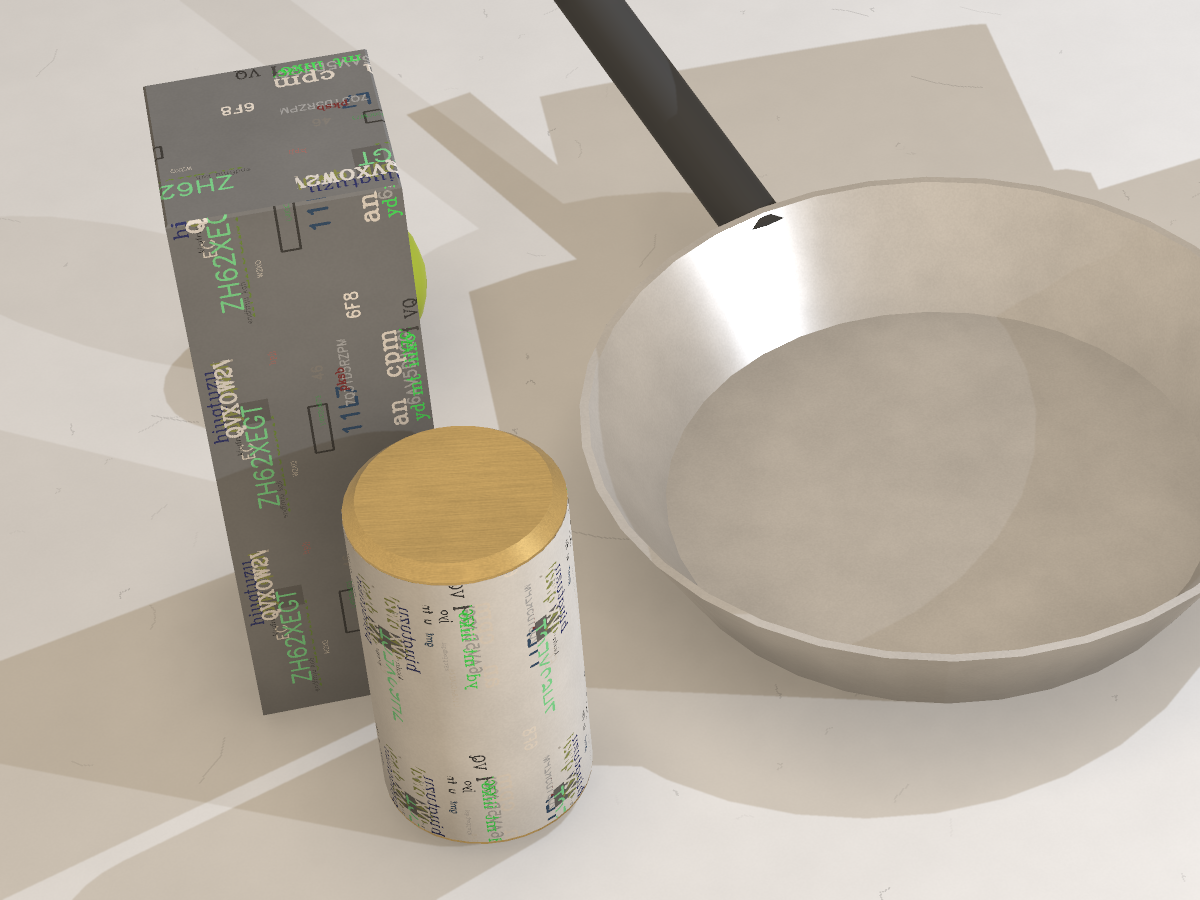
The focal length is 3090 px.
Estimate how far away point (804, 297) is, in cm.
111.6
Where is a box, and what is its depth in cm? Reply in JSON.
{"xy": [292, 336], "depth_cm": 90.0}
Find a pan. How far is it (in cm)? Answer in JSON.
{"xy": [901, 415], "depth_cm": 108.3}
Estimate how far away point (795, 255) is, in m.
1.112
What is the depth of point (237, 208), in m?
0.868
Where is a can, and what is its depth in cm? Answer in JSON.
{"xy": [471, 631], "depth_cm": 88.8}
